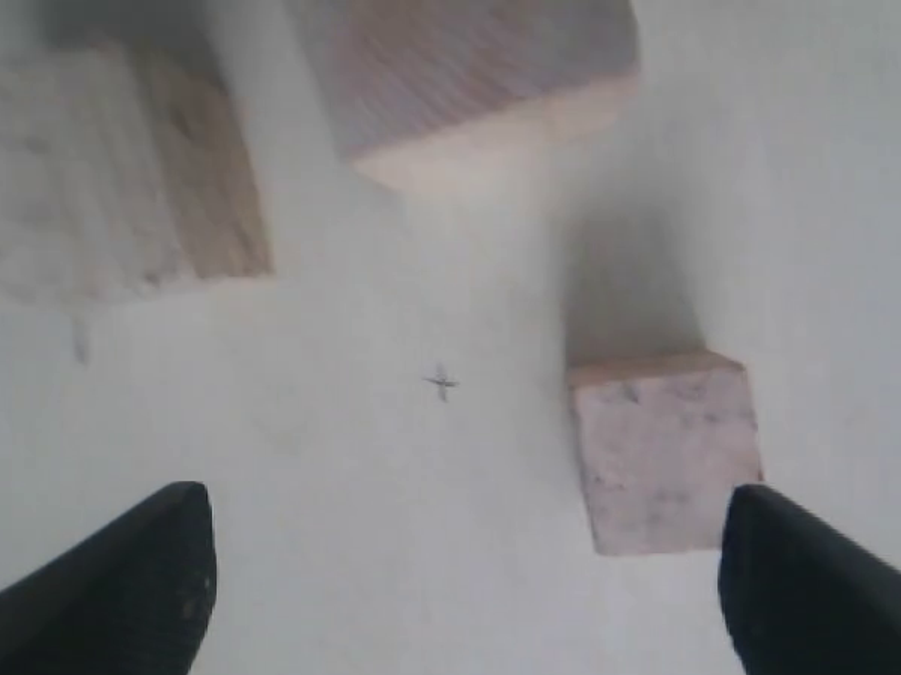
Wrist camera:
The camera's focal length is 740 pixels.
pointing line of jaws within 1.8 centimetres of the smallest cube
No
Estimate the distance from the camera to the smallest cube. Give it in cm. Tell me briefly.
About 16.3 centimetres.
